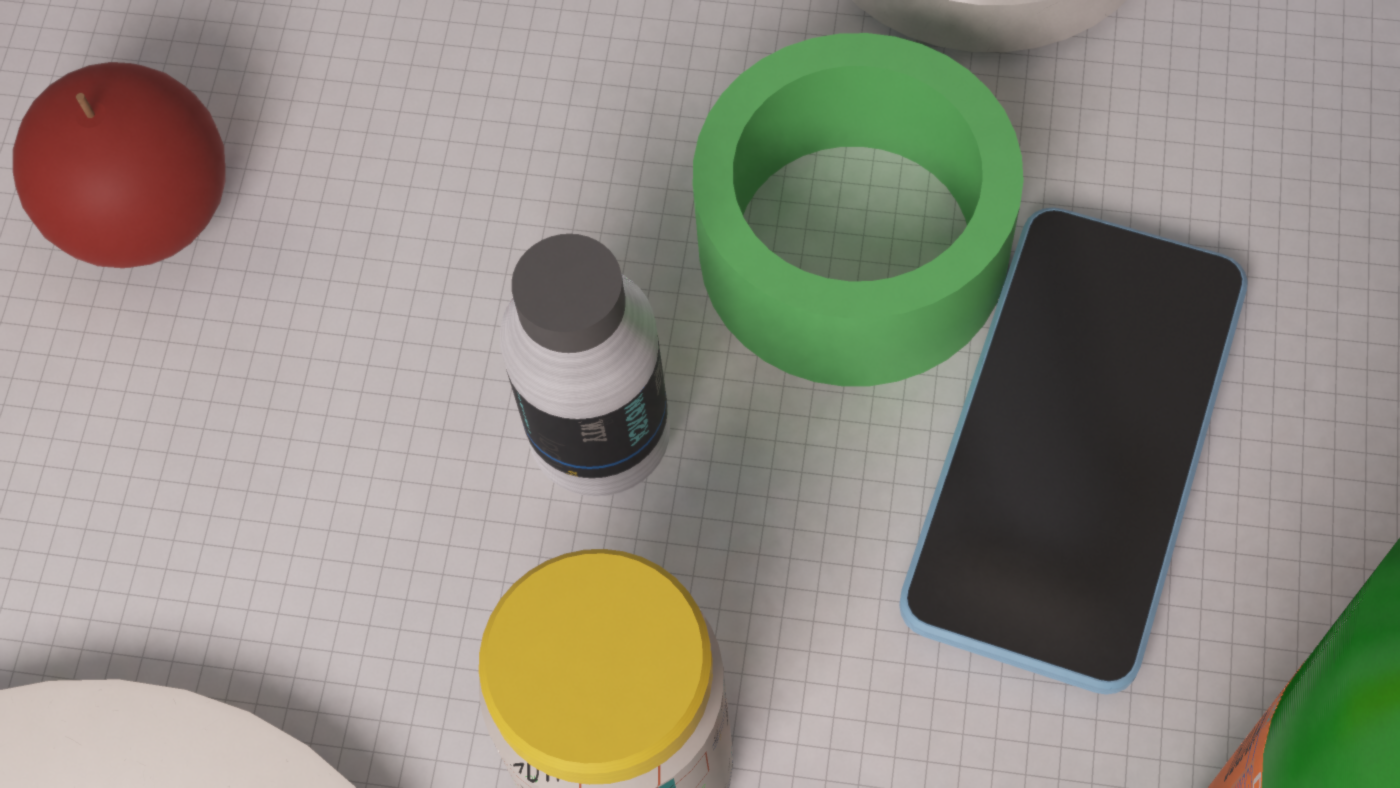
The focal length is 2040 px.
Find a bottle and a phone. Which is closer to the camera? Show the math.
Bottle: pixel (585, 367), depth: about 56.0 cm
Phone: pixel (1076, 451), depth: about 62.2 cm
Comparison: 56.0 < 62.2
Closer to the camera: bottle
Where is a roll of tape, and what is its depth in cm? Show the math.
Position in the image: (866, 112)
Edges: (858, 33), (858, 385)
Size in the image = 385 - 33 = 352 px
True size: about 11.1 cm
Depth = focal length * true size / size in the image = 2040 * 11.1 / 352 = 64.3 cm
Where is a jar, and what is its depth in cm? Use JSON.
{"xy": [604, 678], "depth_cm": 49.6}
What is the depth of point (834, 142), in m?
0.68
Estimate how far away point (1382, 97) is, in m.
0.68
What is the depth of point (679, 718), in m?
0.49
